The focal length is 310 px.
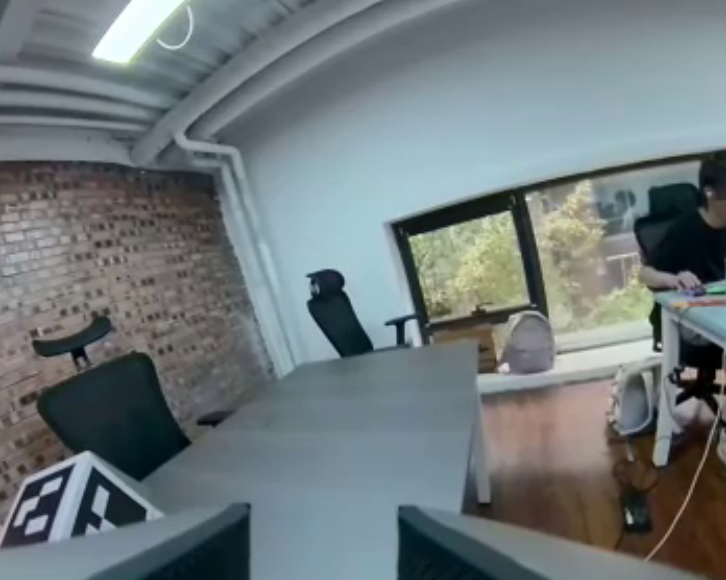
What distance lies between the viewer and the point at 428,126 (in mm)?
2078

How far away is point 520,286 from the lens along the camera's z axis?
2.238 m

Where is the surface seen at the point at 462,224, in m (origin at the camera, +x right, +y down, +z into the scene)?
(0.714, -0.483, 2.285)

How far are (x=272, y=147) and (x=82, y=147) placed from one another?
1375 mm

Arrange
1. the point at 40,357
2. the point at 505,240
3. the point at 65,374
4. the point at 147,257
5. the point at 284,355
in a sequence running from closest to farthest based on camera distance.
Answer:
the point at 40,357
the point at 65,374
the point at 147,257
the point at 505,240
the point at 284,355

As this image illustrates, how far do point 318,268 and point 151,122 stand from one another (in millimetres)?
1638

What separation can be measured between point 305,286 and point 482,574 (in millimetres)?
2518

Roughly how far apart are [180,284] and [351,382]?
169.6cm

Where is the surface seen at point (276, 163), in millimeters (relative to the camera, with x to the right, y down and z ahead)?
(-662, -1017, 2419)

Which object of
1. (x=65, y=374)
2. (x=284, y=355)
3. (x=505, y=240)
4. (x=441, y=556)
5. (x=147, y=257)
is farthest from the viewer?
(x=284, y=355)

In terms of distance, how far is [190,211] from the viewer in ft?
7.614

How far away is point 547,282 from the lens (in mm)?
2143

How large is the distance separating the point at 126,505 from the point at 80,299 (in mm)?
1913

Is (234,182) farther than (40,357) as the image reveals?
Yes

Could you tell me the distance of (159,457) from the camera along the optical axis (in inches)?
38.72

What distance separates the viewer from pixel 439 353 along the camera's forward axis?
1.071 meters

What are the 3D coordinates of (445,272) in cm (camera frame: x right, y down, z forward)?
(61.7, -14.0, 237.7)

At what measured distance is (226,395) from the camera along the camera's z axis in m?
2.163

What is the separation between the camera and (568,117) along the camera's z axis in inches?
71.68

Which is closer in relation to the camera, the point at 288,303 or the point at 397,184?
the point at 397,184

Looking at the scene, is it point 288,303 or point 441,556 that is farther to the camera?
point 288,303

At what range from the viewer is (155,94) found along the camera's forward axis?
5.606ft

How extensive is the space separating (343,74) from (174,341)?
2.248m
